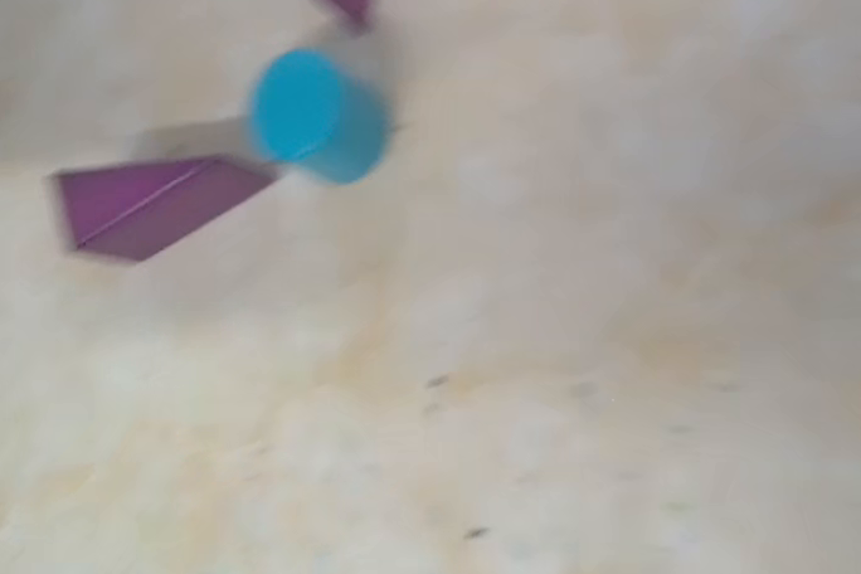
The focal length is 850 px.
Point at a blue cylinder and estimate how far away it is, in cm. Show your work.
Location: (320, 120)
Edge pixels: (259, 79), (377, 161)
Apparent span = √((377 − 259)² + (161 − 79)²) = 144 px
Real span ≈ 3.7 cm
Depth = focal length × real span / apparent span = 850 × 3.7 / 144 = 21.8 cm
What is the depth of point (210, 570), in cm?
24.3
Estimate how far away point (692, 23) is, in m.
0.210
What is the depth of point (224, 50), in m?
0.266
